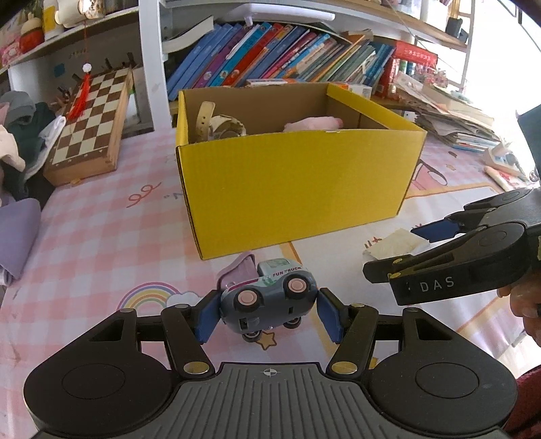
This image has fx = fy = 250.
What depth does the camera see the surface at <276, 222> at in centimetres? Tell me briefly. -> Looks like 22.9 cm.
What's the distance to the surface at <207, 28> from the camera position in centimetres? Tell me briefly. -> 39.4 cm, roughly.
Report the depth value at the surface at <450, 144>. I need it in centimetres. Tell me briefly. -> Depth: 51.5 cm.
Answer this for the image: the surface at <168, 416> closer to the camera than the surface at <130, 297>? Yes or no? -> yes
How far is the surface at <224, 72> from where the picture was taken in centimetres? Answer in a sentence. -> It's roughly 50.8 cm from the lens.
camera to the surface at <65, 236> distance pls
I need it in centimetres. Tell me briefly. -> About 25.0 cm.
